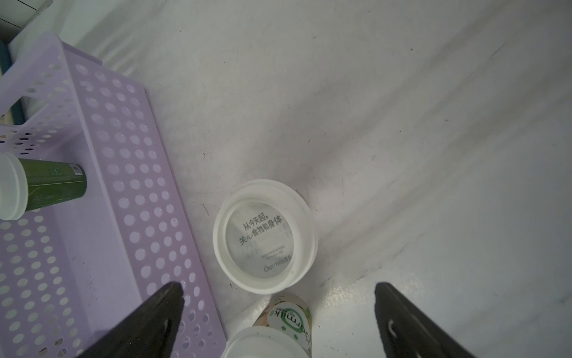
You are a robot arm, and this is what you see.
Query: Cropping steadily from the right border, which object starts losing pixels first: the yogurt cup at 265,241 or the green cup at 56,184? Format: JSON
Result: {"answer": "the yogurt cup"}
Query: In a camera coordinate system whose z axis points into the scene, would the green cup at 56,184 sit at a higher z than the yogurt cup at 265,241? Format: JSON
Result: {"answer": "yes"}
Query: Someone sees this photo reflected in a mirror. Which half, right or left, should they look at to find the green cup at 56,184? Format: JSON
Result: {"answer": "right"}
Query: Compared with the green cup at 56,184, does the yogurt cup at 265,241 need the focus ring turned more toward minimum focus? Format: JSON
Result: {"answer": "yes"}
